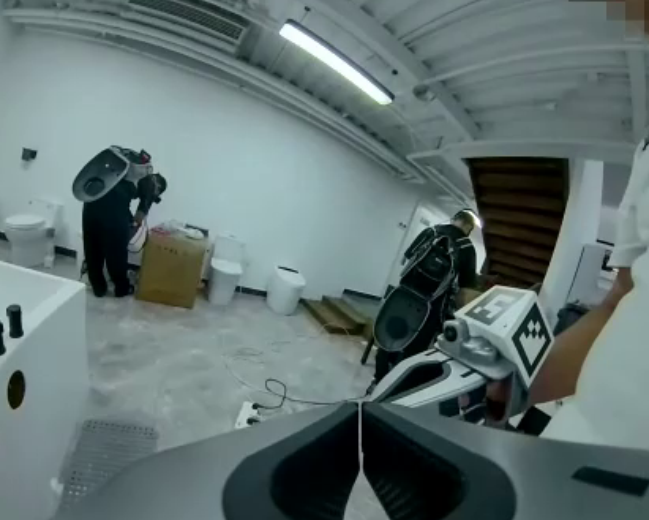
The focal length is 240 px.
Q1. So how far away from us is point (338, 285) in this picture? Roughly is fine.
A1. About 386 cm.

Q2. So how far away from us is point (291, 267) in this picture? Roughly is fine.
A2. About 345 cm.

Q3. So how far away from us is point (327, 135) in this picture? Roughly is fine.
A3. About 323 cm.

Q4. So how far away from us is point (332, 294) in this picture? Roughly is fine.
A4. About 385 cm.

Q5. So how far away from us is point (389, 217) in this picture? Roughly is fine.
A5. About 400 cm.

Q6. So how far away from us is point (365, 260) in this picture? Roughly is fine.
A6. About 398 cm.

